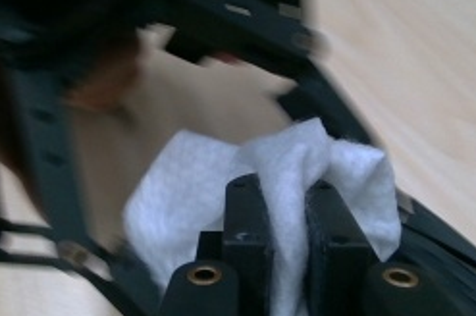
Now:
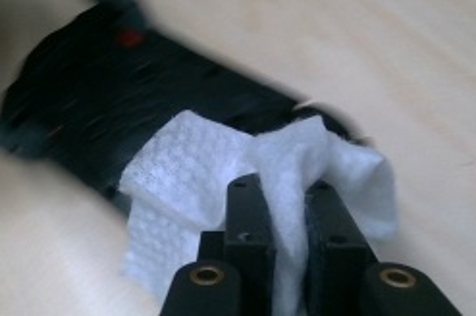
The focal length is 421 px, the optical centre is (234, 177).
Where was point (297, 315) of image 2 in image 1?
moved
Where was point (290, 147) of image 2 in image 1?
moved
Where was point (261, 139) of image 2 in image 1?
moved
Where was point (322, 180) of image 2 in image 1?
moved
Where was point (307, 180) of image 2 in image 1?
moved
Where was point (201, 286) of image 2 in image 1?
on the gripper
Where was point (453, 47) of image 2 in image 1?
out of view
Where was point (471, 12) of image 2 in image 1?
out of view
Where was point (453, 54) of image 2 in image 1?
out of view
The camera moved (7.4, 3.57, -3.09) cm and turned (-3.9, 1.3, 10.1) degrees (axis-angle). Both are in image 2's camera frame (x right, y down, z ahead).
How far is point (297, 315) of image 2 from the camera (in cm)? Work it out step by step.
Match in image 1: it moved, so can't triangulate
Depth by eye ≈ 8.1 cm
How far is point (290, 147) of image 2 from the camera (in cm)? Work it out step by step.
Match in image 1: it moved, so can't triangulate
Depth by eye ≈ 9.7 cm
